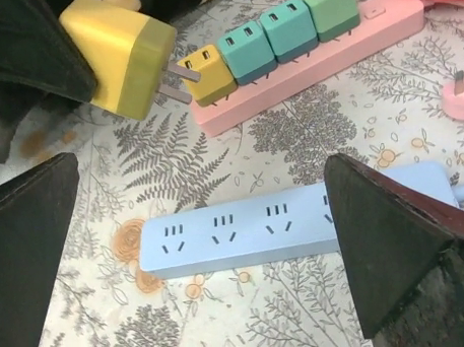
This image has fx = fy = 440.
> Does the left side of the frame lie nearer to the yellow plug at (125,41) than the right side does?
yes
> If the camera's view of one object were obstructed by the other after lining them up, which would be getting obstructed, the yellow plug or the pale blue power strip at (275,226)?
the pale blue power strip
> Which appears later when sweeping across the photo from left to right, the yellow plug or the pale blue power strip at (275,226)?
the pale blue power strip
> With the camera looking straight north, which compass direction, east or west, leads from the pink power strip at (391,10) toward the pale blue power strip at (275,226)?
west
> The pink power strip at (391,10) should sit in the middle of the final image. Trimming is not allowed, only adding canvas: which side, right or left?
right
